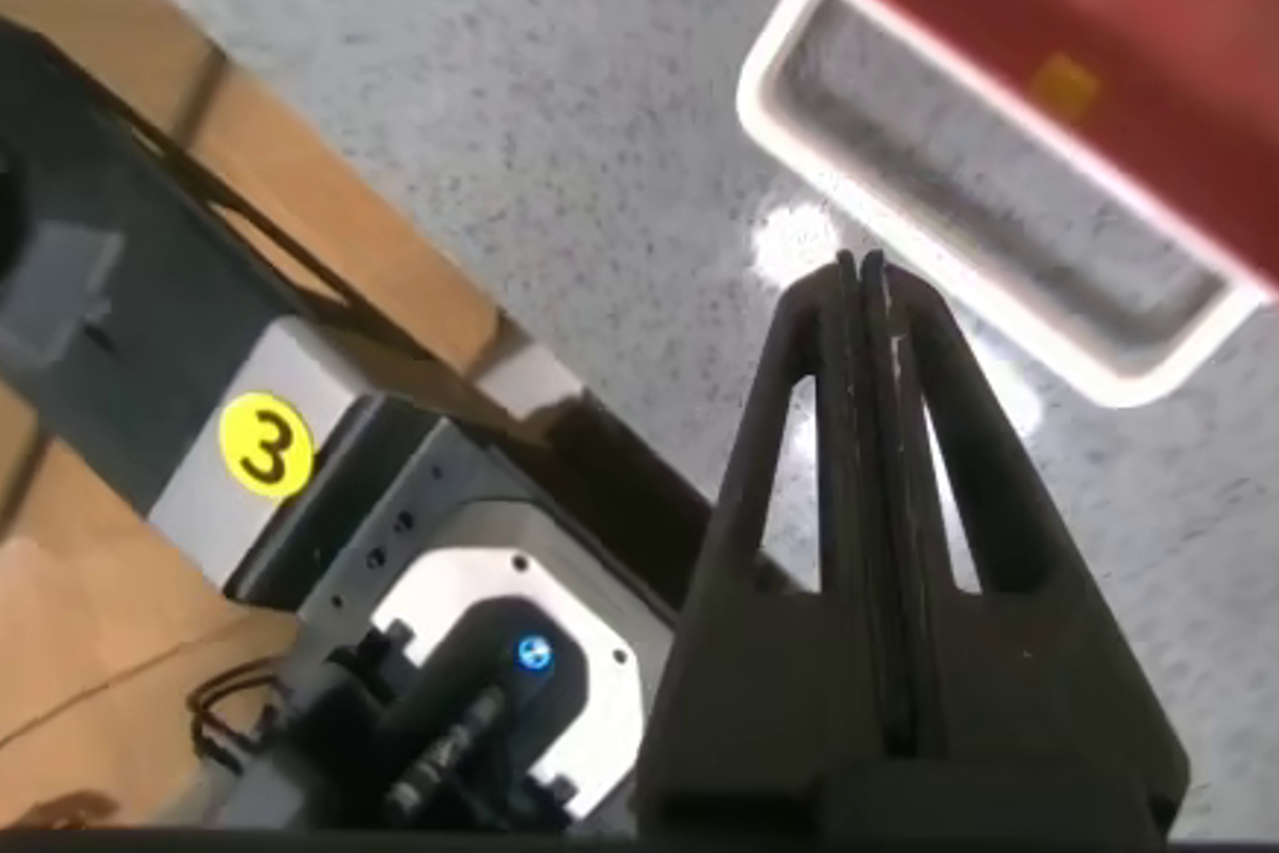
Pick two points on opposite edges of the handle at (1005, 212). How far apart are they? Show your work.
Actual span ≈ 15.0 cm
Opposite edges: (766, 23), (1199, 365)
Span in the image = √((1199 - 766)² + (365 - 23)²) = 552 px
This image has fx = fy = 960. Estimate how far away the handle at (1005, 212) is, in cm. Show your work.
Depth = focal length · actual span / span in the image = 960 · 15.0 / 552 = 26.1 cm
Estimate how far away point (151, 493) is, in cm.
45.4
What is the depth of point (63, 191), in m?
0.430
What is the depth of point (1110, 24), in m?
0.269
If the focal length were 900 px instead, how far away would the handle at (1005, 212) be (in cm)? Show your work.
Depth = focal length · actual span / span in the image = 900 · 15.0 / 552 = 24.5 cm
